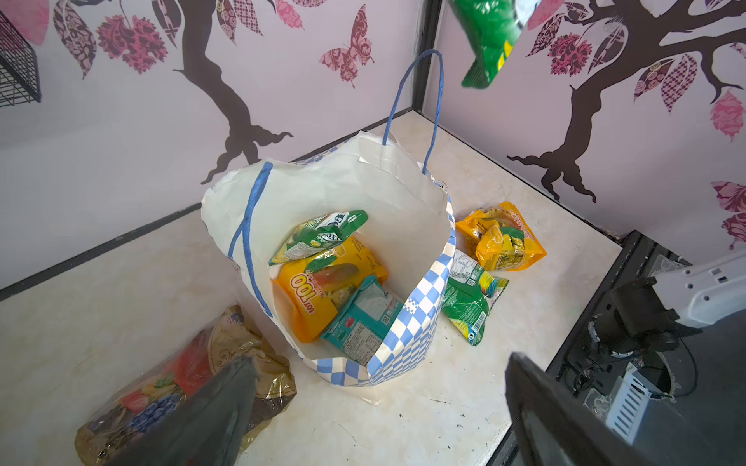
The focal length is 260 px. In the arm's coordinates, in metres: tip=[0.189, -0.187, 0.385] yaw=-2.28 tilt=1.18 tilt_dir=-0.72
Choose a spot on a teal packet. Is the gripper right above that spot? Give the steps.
Teal packet: at (363, 319)
Spot straight below the gripper: (367, 439)
Error right in the image ≈ -0.011 m
Error up in the image ≈ 0.153 m
Image right, in the arm's axes = (cos(yaw), sin(yaw)) = (cos(-2.28), sin(-2.28)) = (-0.651, -0.759)
Image up, in the arm's axes = (-sin(yaw), cos(yaw)) = (0.759, -0.651)
Move = error right · image right + error up · image up = -0.011 · (-0.651, -0.759) + 0.153 · (0.759, -0.651) = (0.123, -0.091) m
New position = tip + move = (0.189, -0.187) + (0.123, -0.091) = (0.312, -0.278) m
Length of the move = √(0.123² + (-0.091)²) = 0.153 m
Lined up (within 0.02 m)? 0.153 ≥ 0.02, so no
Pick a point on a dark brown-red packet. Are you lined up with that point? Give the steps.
Dark brown-red packet: at (193, 375)
Spot straight below the gripper: (367, 439)
Error right in the image ≈ -0.239 m
Error up in the image ≈ 0.060 m
Image right, in the arm's axes = (cos(yaw), sin(yaw)) = (cos(-2.28), sin(-2.28)) = (-0.651, -0.759)
Image up, in the arm's axes = (-sin(yaw), cos(yaw)) = (0.759, -0.651)
Move = error right · image right + error up · image up = -0.239 · (-0.651, -0.759) + 0.060 · (0.759, -0.651) = (0.201, 0.142) m
New position = tip + move = (0.189, -0.187) + (0.201, 0.142) = (0.390, -0.045) m
Length of the move = √(0.201² + 0.142²) = 0.246 m
Lined up (within 0.02 m)? 0.246 ≥ 0.02, so no
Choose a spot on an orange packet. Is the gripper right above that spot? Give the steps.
Orange packet: at (319, 291)
Spot straight below the gripper: (367, 439)
Error right in the image ≈ -0.090 m
Error up in the image ≈ 0.191 m
Image right, in the arm's axes = (cos(yaw), sin(yaw)) = (cos(-2.28), sin(-2.28)) = (-0.651, -0.759)
Image up, in the arm's axes = (-sin(yaw), cos(yaw)) = (0.759, -0.651)
Move = error right · image right + error up · image up = -0.090 · (-0.651, -0.759) + 0.191 · (0.759, -0.651) = (0.204, -0.056) m
New position = tip + move = (0.189, -0.187) + (0.204, -0.056) = (0.393, -0.243) m
Length of the move = √(0.204² + (-0.056)²) = 0.212 m
Lined up (within 0.02 m)? 0.212 ≥ 0.02, so no
